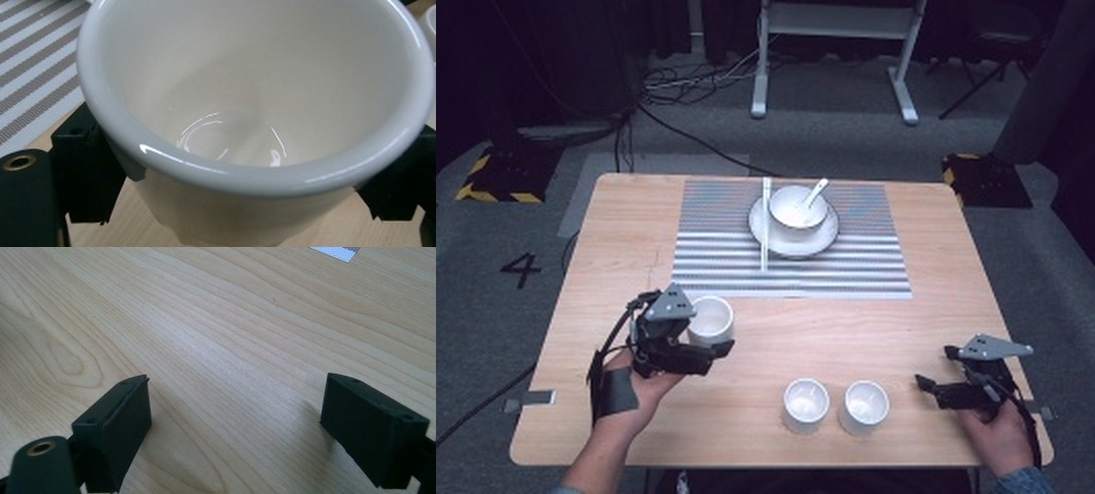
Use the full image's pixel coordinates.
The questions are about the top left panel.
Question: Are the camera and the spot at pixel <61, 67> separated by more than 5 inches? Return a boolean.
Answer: true

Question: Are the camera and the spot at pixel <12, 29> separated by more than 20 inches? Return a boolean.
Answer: false

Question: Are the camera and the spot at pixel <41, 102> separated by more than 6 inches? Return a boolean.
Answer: true

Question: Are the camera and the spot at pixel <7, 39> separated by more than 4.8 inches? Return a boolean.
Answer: true

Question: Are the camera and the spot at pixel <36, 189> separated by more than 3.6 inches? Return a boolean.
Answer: false

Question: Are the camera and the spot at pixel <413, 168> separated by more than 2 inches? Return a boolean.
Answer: true

